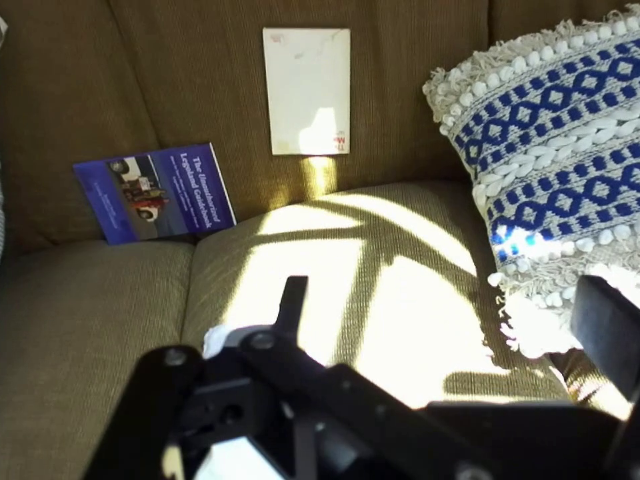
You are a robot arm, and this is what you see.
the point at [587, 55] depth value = 24 in
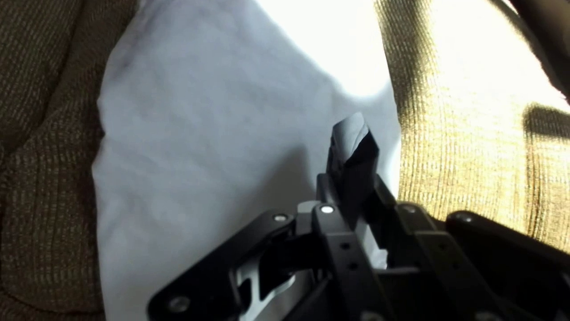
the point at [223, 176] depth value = 8 in
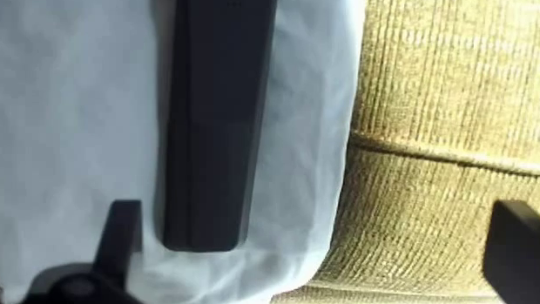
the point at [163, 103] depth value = 12 in
